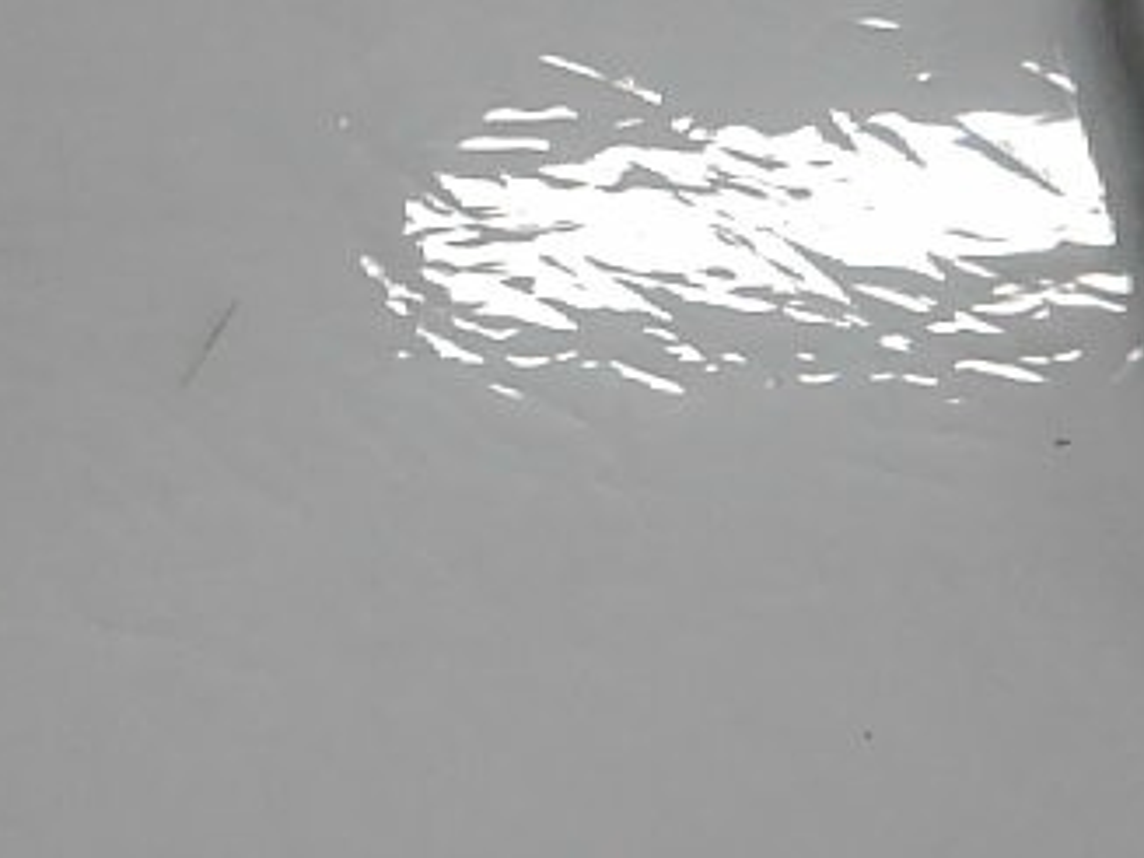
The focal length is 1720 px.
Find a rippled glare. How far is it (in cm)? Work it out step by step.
Location: (617, 236)
Opposite edges: (404, 224), (1110, 224)
Size in pixels = 1110 − 404 = 706 px
True size ≈ 12.6 cm
Distance = focal length × true size ÷ size in pixels = 1720 × 12.6 ÷ 706 = 30.7 cm
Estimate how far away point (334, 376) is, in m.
0.291
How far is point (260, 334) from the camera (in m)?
0.291
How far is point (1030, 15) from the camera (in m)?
0.322
